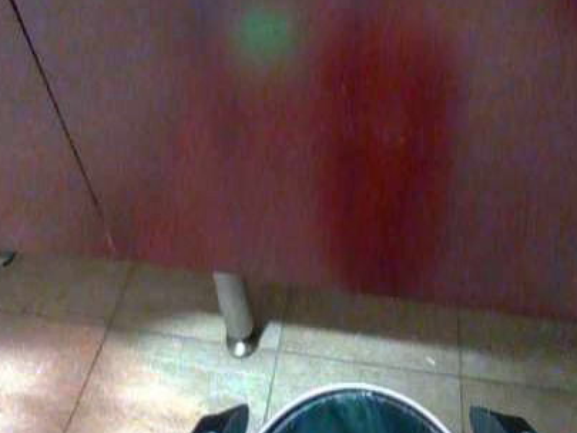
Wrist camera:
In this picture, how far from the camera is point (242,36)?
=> about 43.6 cm
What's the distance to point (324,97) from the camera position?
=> about 45.3 cm
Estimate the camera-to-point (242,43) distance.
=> about 44.0 cm
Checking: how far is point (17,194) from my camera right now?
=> about 61.9 cm
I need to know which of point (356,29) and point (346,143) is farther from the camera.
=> point (346,143)
